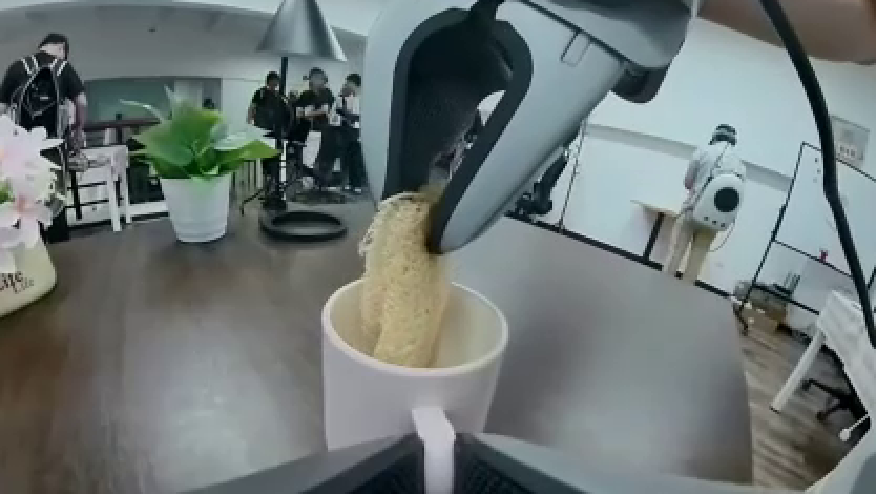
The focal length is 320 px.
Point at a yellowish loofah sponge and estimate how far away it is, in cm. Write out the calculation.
Position in the image: (402, 282)
Endpoints: (365, 275), (447, 278)
Size in the image = √((447 − 365)² + (278 − 275)²) = 82 px
True size ≈ 3.5 cm
Depth = focal length × true size ÷ size in the image = 320 × 3.5 ÷ 82 = 13.7 cm
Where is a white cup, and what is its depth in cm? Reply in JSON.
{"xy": [379, 406], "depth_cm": 12.0}
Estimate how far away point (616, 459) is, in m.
0.176
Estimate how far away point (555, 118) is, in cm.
9.8
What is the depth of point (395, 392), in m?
0.117
